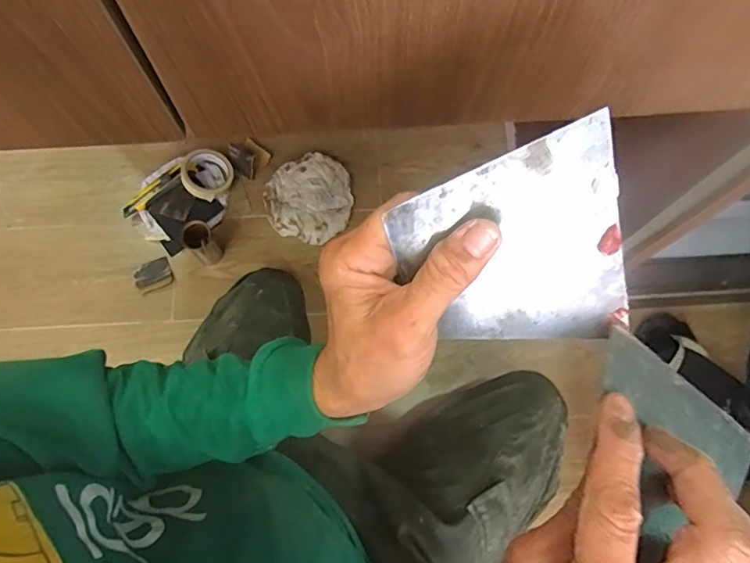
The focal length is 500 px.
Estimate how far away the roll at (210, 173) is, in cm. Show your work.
Opposite edges: (179, 174), (234, 174)
Actual size ≈ 10.9 cm
Size in pixels = 234 - 179 = 55 px
Distance from the camera = focal length · actual size / size in pixels = 500 · 10.9 / 55 = 99.1 cm
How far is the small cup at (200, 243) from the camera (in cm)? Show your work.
Opposite edges: (188, 222), (213, 264)
Actual size ≈ 8.9 cm
Size in pixels = √((213 - 188)² + (264 - 222)²) = 49 px
Distance from the camera = focal length · actual size / size in pixels = 500 · 8.9 / 49 = 90.8 cm
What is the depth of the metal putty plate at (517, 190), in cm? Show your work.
Opposite edges: (383, 222), (619, 222)
Actual size ≈ 11.1 cm
Size in pixels = 619 - 383 = 236 px
Distance from the camera = focal length · actual size / size in pixels = 500 · 11.1 / 236 = 23.5 cm
